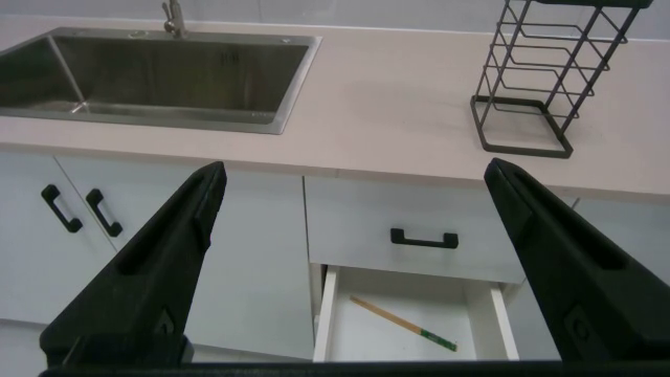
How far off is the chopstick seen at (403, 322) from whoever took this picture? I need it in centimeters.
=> 71 centimeters
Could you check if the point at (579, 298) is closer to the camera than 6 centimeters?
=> no
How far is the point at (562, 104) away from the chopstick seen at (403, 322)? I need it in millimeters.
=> 508 millimeters
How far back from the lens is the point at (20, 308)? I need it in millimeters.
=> 883 millimeters
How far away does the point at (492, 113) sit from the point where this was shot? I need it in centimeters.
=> 55 centimeters
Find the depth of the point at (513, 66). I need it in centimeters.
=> 72 centimeters
